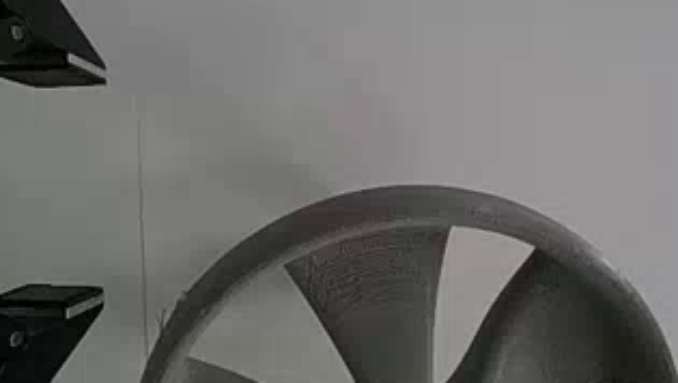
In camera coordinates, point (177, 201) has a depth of 411 millimeters.
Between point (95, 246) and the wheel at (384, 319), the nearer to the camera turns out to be the wheel at (384, 319).
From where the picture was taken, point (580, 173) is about 450 millimeters away.
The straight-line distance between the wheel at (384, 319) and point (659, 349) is 146 millimeters.
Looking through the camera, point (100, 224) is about 407 millimeters away.
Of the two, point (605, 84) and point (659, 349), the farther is point (605, 84).
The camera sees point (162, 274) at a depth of 424 millimeters.
